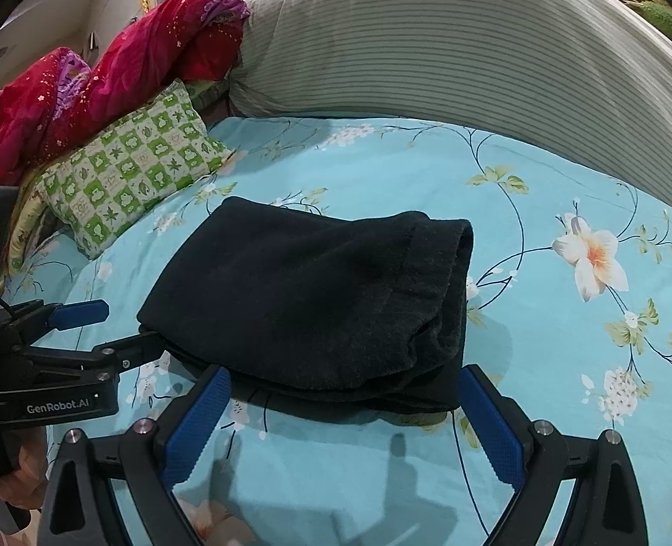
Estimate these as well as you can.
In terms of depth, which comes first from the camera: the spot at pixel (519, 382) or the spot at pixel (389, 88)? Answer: The spot at pixel (519, 382).
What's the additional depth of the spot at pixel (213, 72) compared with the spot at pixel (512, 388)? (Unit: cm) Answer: I'd say 27.6cm.
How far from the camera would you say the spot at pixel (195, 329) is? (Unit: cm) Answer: Around 17.7cm.
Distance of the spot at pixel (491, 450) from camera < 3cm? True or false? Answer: false
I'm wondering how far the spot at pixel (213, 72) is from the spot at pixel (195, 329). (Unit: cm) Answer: It's about 53.8cm.
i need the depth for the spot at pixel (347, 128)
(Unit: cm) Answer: 42.3cm, roughly.
